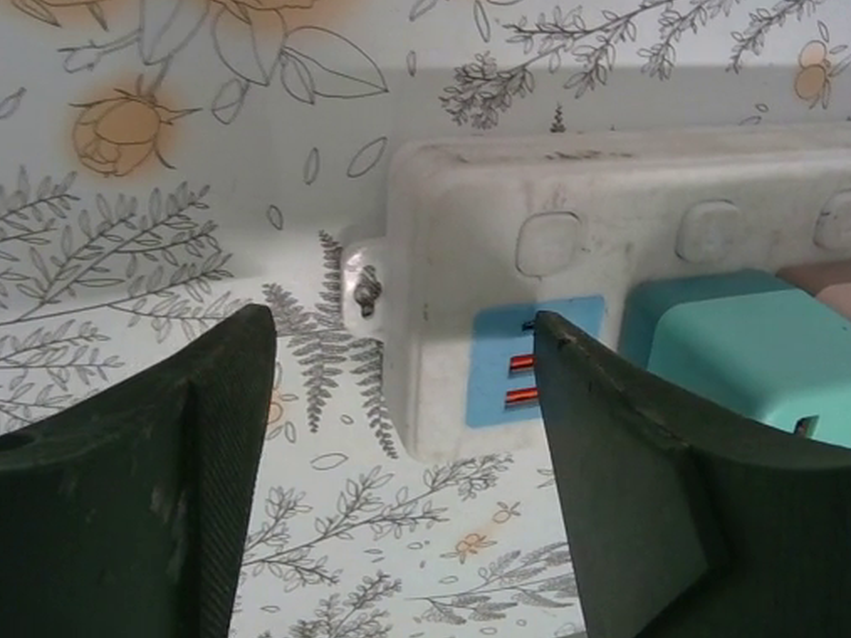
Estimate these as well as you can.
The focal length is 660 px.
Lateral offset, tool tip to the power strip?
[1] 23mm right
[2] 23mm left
1

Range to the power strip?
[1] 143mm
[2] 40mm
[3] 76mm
1

